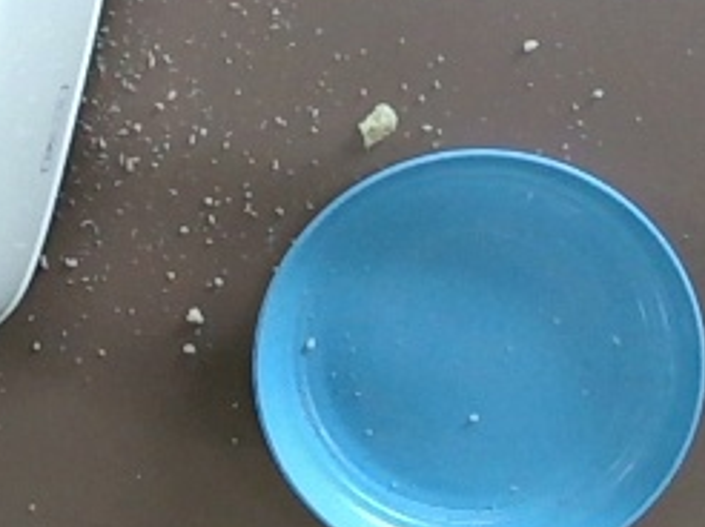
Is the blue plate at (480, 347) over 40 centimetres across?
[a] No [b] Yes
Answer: a
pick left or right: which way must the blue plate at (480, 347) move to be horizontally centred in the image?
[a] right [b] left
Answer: b
